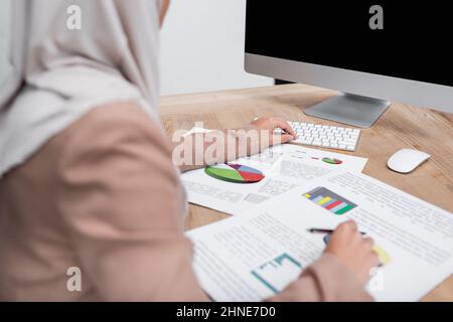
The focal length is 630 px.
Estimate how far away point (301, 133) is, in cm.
148.0
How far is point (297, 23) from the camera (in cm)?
157.7
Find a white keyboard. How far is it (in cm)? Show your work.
Pixel: (326, 136)
Endpoints: (291, 127), (357, 141)
Apparent size = √((357 - 291)² + (141 - 127)²) = 67 px
True size ≈ 15.8 cm
Depth = focal length · true size / apparent size = 630 · 15.8 / 67 = 148.6 cm
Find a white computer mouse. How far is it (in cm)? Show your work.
Pixel: (407, 160)
Endpoints: (388, 165), (429, 155)
Apparent size = √((429 - 388)² + (165 - 155)²) = 42 px
True size ≈ 9.0 cm
Depth = focal length · true size / apparent size = 630 · 9.0 / 42 = 135.0 cm
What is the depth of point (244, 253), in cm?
107.5
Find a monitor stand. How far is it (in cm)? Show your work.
Pixel: (350, 110)
Endpoints: (305, 110), (385, 110)
Apparent size = 385 - 305 = 80 px
True size ≈ 20.6 cm
Depth = focal length · true size / apparent size = 630 · 20.6 / 80 = 162.2 cm
